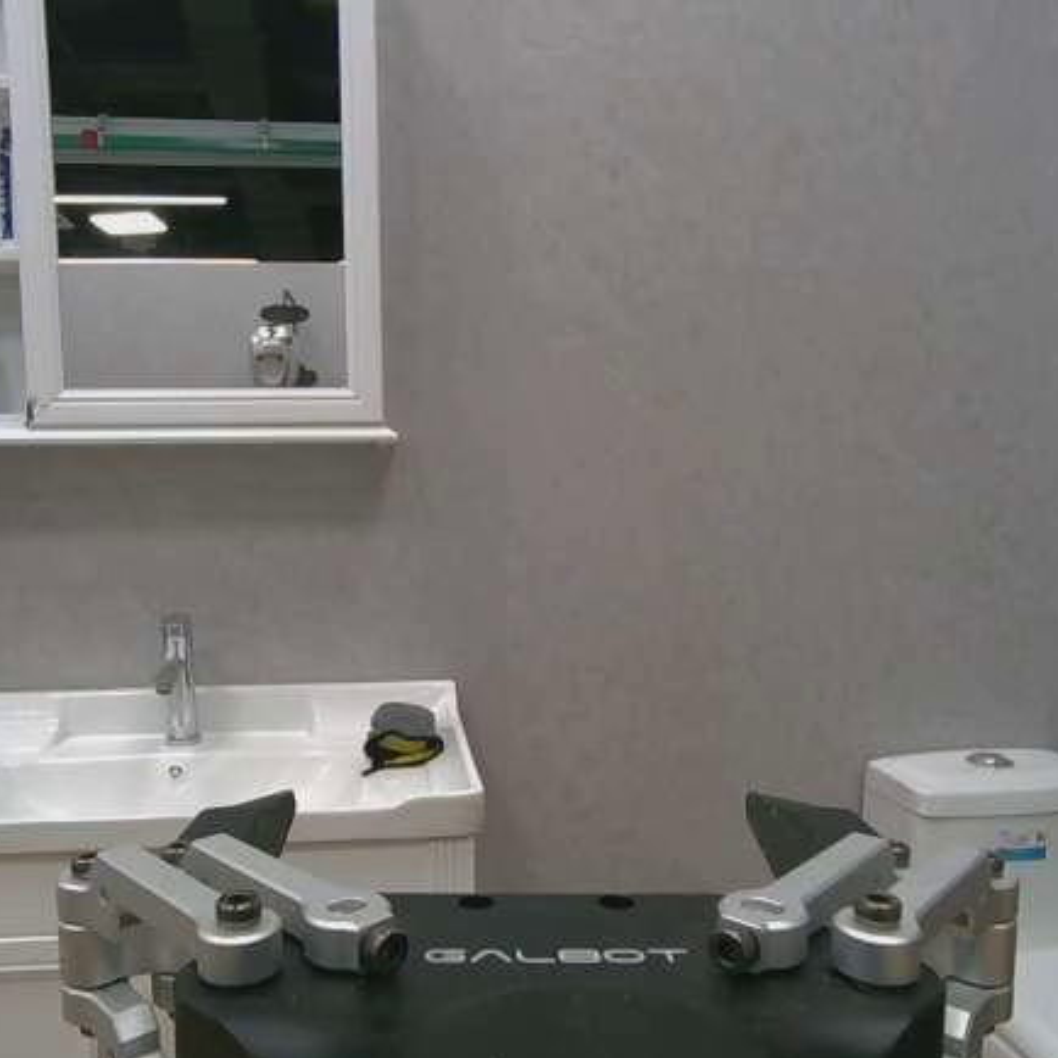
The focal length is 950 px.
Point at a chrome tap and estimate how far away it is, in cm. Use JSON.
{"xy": [176, 676], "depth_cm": 135.4}
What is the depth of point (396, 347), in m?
1.404
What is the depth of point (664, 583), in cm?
149.2
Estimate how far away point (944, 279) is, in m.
1.454
